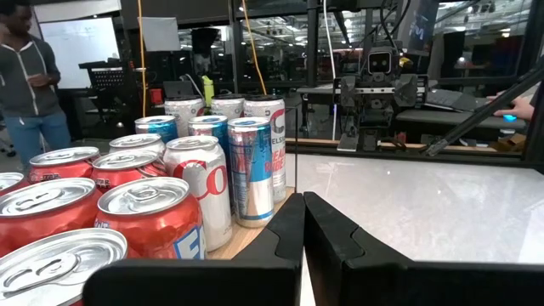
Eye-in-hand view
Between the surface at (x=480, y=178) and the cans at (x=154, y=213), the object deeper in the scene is the surface at (x=480, y=178).
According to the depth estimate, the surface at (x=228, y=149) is 36 centimetres from the camera.
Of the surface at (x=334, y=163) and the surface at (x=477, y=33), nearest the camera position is the surface at (x=334, y=163).
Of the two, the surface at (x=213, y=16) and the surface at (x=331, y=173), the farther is the surface at (x=213, y=16).
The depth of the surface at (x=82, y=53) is 325 centimetres.
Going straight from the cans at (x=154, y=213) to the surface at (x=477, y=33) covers 403 centimetres.
